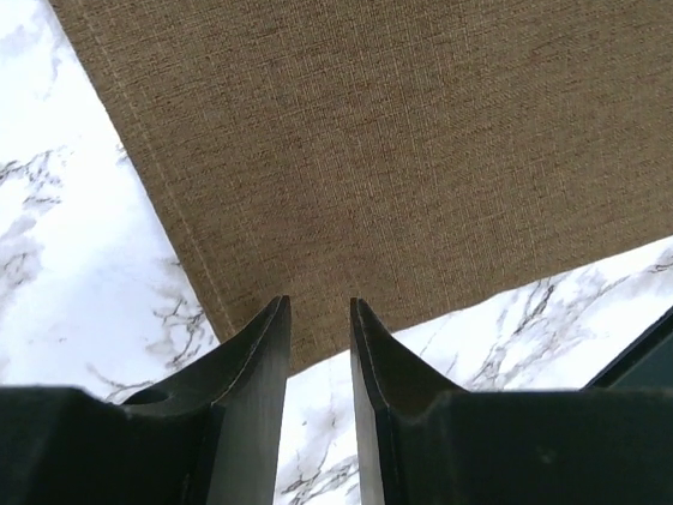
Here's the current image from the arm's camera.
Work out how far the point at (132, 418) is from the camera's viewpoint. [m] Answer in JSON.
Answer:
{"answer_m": 0.042}
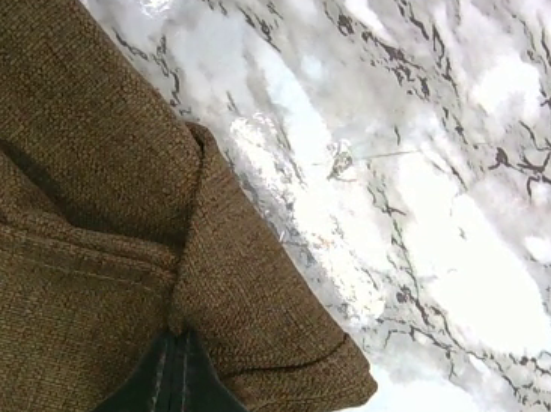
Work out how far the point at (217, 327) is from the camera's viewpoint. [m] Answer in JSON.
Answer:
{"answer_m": 0.140}
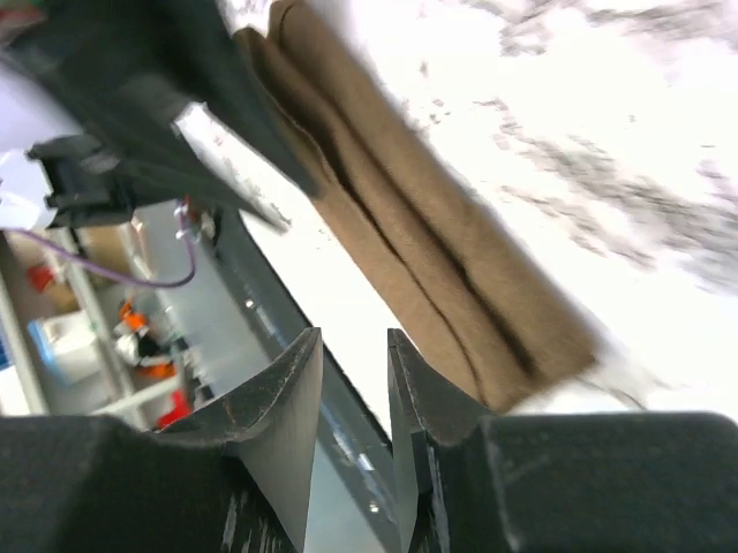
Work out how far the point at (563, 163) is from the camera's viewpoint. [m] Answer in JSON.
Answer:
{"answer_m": 0.162}
